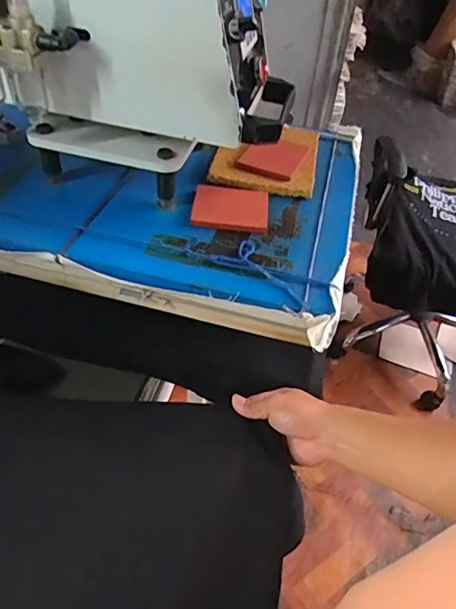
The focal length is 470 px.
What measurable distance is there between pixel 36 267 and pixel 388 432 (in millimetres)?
410

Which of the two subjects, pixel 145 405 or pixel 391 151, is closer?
pixel 145 405

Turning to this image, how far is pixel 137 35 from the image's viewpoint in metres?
0.45

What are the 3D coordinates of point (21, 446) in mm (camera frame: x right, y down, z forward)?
(-215, 147, 489)

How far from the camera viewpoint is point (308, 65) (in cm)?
158.4

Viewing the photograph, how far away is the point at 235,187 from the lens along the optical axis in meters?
0.62

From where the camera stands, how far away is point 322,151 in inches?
27.42

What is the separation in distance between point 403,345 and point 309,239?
1513mm

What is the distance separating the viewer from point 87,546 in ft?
1.39

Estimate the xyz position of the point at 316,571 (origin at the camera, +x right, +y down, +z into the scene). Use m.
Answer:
(0.229, 0.695, 1.225)

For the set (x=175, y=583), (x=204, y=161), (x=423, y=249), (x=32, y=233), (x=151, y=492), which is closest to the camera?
(x=175, y=583)

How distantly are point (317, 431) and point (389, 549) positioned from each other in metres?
1.04

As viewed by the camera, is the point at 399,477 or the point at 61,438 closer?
the point at 399,477

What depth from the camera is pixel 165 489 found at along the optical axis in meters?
0.47

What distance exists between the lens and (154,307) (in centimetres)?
52.4

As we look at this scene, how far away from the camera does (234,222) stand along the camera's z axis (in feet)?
1.84

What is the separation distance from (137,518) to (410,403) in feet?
4.81

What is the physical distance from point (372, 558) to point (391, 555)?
0.08m

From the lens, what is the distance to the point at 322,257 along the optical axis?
529 mm

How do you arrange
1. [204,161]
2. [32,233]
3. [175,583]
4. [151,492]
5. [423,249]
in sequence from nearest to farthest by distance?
[175,583]
[151,492]
[32,233]
[204,161]
[423,249]

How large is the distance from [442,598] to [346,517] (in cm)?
115.1

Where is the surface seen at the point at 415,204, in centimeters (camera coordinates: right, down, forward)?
(60.6, -32.3, 151.7)

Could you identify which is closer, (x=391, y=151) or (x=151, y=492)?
(x=151, y=492)
